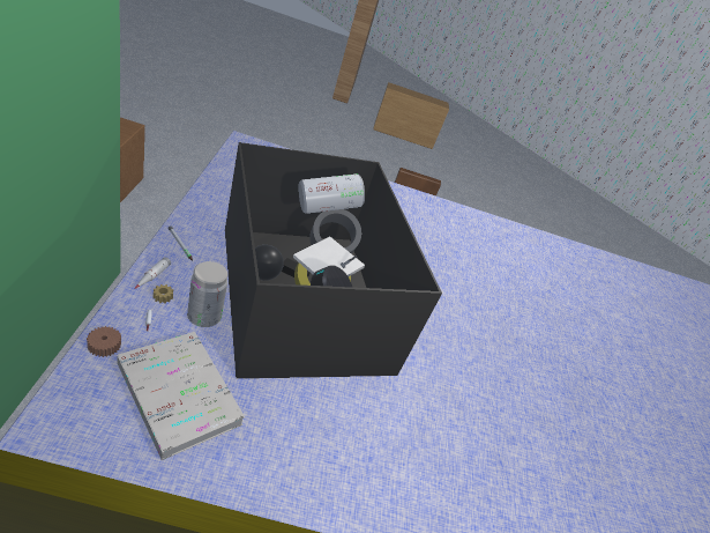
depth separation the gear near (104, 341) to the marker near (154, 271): 144mm
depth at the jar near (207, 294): 866mm
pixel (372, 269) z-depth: 1105mm
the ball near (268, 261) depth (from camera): 1009mm
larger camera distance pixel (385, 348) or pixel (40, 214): pixel (40, 214)
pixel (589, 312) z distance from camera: 1309mm
